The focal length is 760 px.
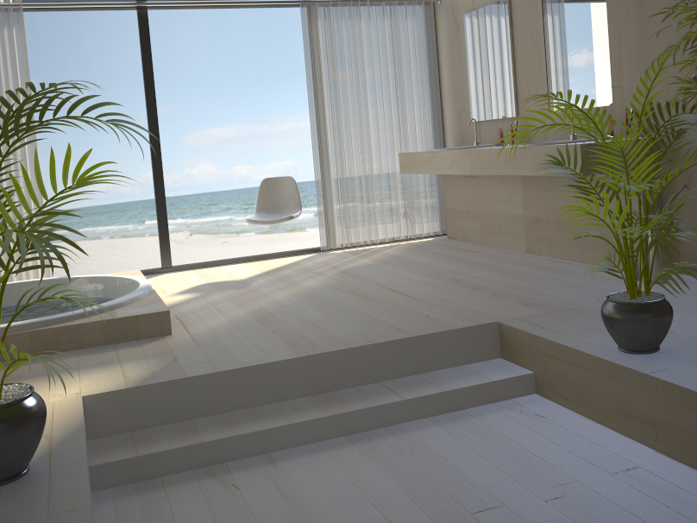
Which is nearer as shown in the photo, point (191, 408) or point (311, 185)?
point (191, 408)

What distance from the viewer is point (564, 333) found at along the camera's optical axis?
10.8ft

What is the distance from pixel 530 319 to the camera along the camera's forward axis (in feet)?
11.7

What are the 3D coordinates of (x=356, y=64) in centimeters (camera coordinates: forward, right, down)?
(620, 7, -163)

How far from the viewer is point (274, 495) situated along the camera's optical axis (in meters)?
2.62

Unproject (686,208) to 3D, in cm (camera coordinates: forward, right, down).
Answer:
(418, 185, -29)

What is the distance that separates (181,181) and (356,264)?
1110 cm

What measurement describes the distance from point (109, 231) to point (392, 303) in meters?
12.6

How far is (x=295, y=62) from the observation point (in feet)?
52.8

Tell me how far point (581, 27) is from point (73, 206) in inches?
499

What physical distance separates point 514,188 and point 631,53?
1.40m

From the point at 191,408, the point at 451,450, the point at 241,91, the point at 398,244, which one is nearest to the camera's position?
the point at 451,450

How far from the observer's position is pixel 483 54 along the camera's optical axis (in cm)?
584

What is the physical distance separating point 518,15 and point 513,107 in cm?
66

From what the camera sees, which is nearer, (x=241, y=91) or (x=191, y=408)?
(x=191, y=408)

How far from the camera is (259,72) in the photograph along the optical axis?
52.5 feet

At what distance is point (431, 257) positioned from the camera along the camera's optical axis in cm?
564

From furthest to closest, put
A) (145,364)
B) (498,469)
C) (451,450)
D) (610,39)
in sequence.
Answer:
(610,39)
(145,364)
(451,450)
(498,469)

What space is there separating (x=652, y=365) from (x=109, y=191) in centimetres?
1423

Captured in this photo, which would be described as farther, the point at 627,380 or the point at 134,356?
the point at 134,356

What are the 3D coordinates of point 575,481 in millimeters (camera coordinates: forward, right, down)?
(2537, 731, 702)

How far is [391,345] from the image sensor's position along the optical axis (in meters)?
3.41

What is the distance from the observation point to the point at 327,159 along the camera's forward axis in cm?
622
